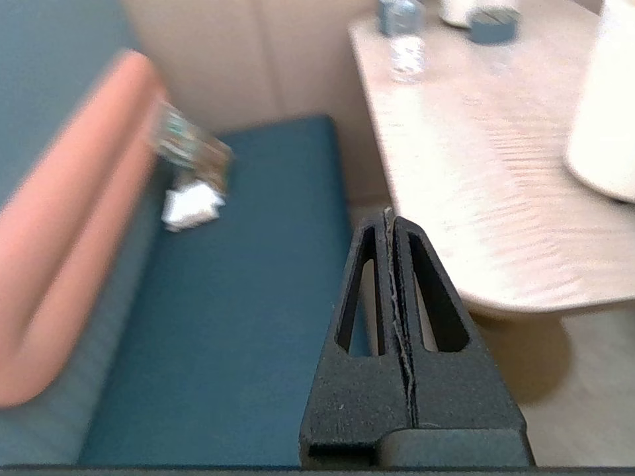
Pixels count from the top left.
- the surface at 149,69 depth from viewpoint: 1300 mm
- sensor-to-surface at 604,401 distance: 1035 mm
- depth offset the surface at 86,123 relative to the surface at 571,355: -185 mm
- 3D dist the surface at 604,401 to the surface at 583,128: 817 mm
